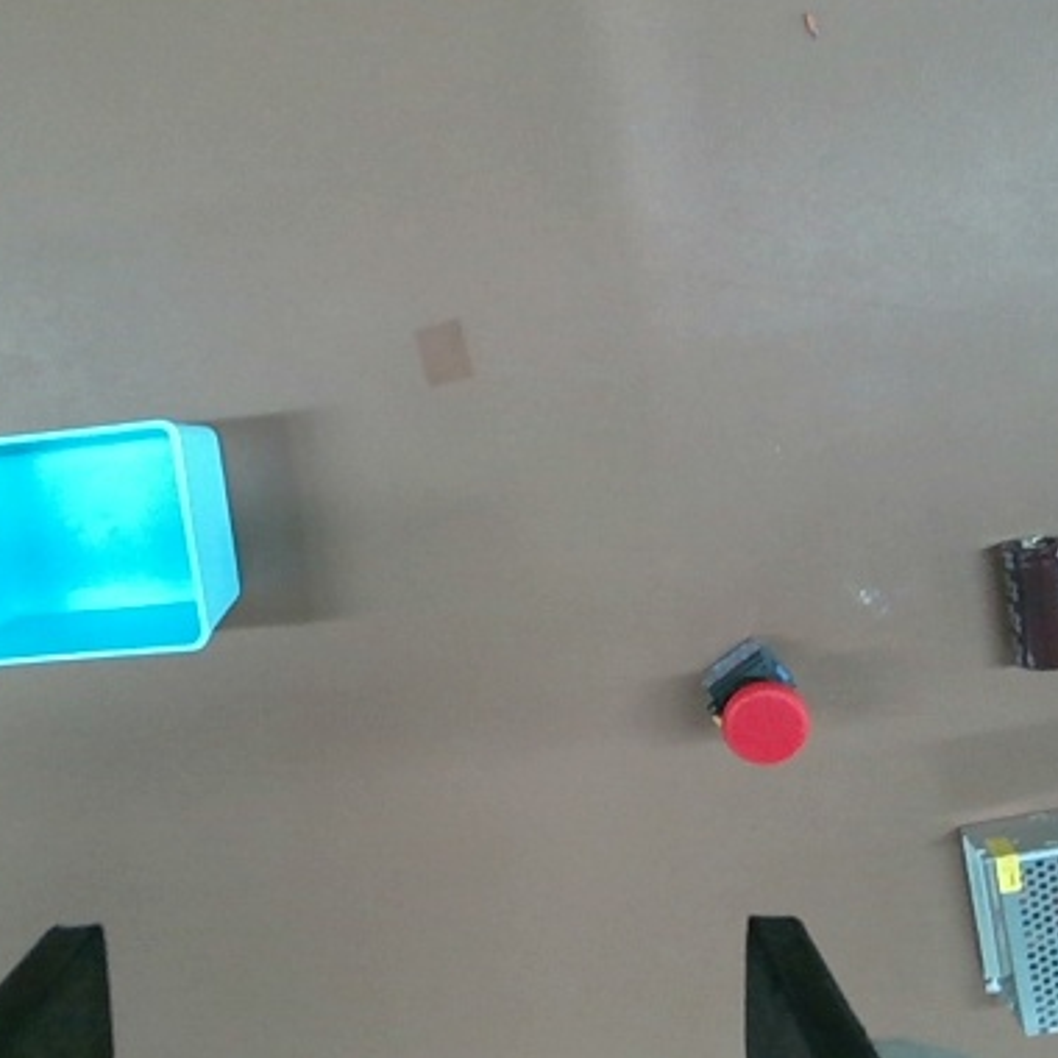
Please check if the red button at (767, 714)'s width goes beyond 19 millimeters. True or false? -> True
From this vantage point, how far off is the red button at (767, 714) (millimeters)? -> 482 millimeters
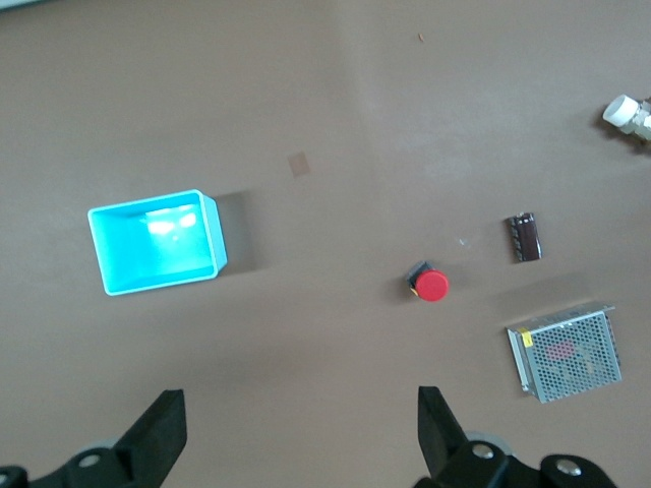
From this vantage point, how far off is the red button at (432, 285) (millimeters)? -> 467 millimeters
